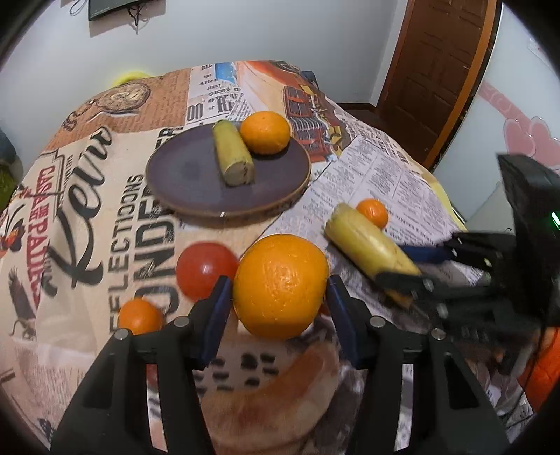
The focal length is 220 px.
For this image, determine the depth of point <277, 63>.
Its depth is about 46.0 centimetres.
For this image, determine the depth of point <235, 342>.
Its depth is about 13.3 centimetres.
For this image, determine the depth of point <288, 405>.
Its depth is about 9.2 centimetres.
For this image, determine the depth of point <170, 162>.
Its depth is about 22.8 centimetres.
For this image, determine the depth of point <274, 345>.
Its depth is about 13.6 centimetres.
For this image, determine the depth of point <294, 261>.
Its depth is about 10.6 centimetres.
